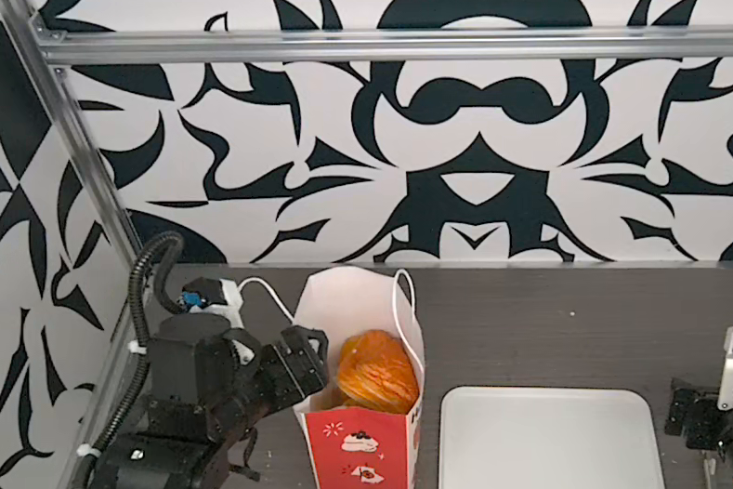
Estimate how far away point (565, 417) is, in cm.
103.2
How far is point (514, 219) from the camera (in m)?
1.225
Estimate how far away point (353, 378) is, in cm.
86.3
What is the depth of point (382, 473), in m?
0.836
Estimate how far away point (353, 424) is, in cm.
74.8
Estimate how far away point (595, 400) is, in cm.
103.4
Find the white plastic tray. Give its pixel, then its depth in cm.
(510, 457), 98.5 cm
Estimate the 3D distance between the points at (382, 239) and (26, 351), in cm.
56.8
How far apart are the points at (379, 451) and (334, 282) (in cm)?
21.2
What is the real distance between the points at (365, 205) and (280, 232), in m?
0.169
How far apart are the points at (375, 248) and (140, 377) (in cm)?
72.4
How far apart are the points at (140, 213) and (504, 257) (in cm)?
63.4
